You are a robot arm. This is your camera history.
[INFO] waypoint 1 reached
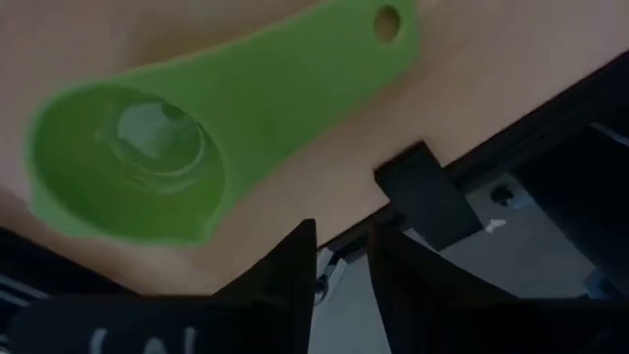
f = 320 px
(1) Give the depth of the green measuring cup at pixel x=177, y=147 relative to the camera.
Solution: 12.9 centimetres.
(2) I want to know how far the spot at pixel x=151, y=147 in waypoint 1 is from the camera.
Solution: 12.9 centimetres.
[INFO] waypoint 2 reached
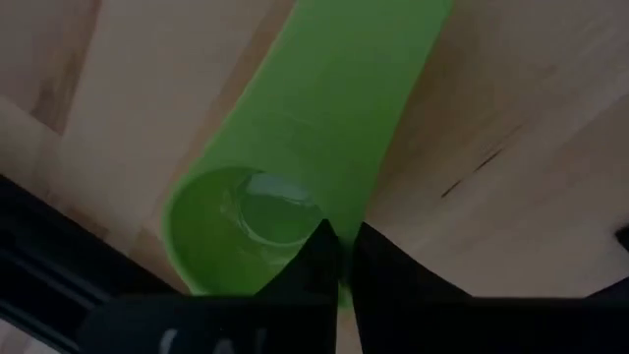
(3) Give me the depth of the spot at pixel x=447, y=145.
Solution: 10.7 centimetres.
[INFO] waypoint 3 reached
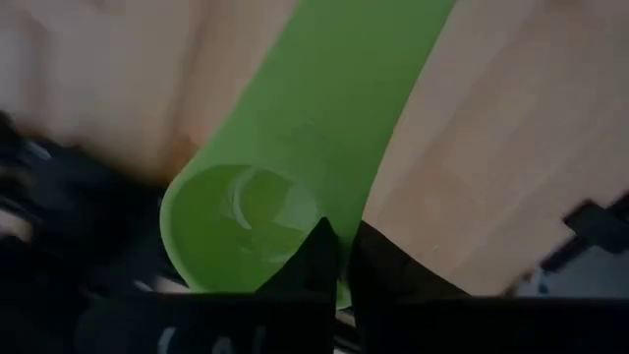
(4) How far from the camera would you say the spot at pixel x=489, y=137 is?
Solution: 23.5 centimetres.
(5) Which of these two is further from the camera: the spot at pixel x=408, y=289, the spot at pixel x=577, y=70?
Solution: The spot at pixel x=577, y=70.
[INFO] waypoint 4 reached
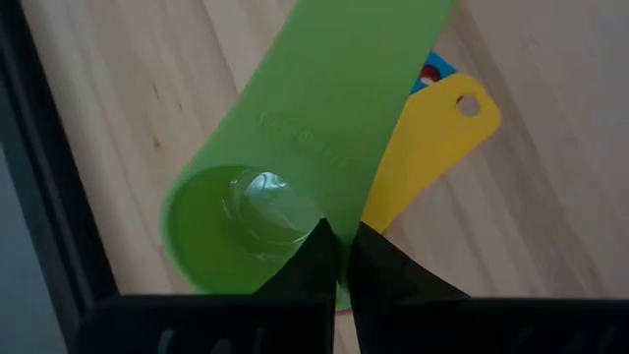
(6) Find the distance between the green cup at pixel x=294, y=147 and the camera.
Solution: 9.1 centimetres.
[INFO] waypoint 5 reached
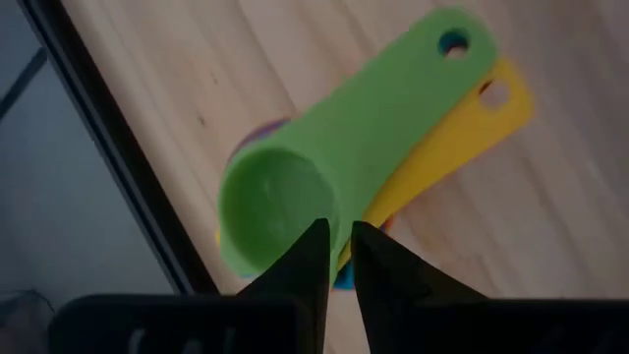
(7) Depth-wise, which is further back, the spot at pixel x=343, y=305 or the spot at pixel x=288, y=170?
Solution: The spot at pixel x=343, y=305.
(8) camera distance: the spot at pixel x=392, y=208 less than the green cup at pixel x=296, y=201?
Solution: Yep.
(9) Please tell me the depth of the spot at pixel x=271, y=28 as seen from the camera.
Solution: 19.2 centimetres.
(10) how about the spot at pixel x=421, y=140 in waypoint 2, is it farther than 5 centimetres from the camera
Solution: Yep.
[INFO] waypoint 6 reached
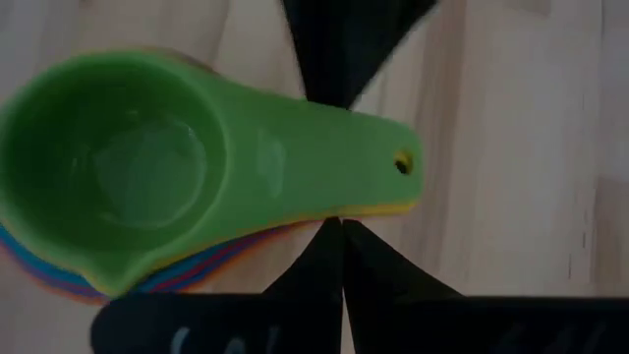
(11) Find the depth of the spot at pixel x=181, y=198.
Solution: 10.2 centimetres.
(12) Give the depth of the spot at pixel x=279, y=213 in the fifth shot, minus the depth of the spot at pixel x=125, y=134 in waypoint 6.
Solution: 4.7 centimetres.
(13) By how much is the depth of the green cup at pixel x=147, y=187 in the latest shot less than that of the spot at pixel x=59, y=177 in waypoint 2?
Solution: 4.6 centimetres.
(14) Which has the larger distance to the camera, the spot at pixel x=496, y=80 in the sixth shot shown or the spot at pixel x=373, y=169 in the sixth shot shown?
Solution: The spot at pixel x=496, y=80 in the sixth shot shown.
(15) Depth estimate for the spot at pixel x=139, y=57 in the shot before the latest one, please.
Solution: 23.4 centimetres.
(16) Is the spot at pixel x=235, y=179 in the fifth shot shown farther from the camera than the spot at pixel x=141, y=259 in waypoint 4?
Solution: Nope.
